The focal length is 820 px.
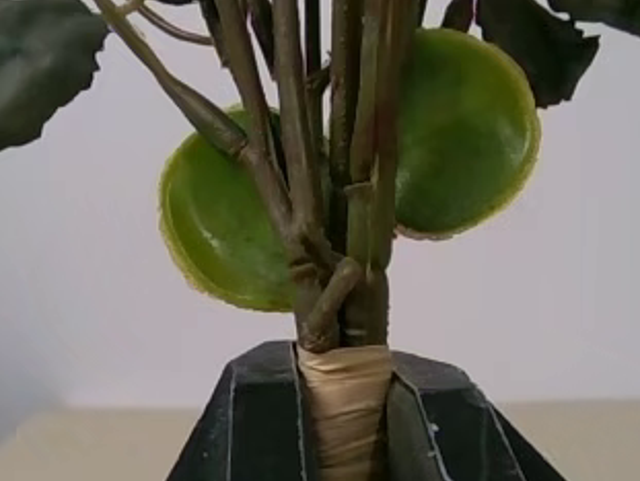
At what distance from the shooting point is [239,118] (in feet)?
0.347

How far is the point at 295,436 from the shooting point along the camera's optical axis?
73 mm

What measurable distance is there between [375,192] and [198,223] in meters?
0.024

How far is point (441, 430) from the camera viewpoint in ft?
0.245

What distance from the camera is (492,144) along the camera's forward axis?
0.101m

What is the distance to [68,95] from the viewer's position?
11.1 centimetres

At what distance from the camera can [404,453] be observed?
0.078 metres

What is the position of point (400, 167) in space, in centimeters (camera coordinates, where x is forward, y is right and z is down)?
(10.0, 1.0, -0.9)

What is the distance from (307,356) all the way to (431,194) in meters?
0.026

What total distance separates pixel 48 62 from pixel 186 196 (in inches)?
1.02

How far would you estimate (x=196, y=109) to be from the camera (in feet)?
0.348

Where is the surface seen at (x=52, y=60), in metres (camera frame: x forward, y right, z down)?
(0.107, -0.035, -0.024)

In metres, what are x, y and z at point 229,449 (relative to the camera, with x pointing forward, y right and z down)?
(0.071, -0.008, 0.019)

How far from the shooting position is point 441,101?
101mm

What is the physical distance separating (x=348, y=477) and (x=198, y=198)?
0.041m

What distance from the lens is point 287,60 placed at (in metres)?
0.096

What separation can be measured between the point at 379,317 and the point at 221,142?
0.029 m
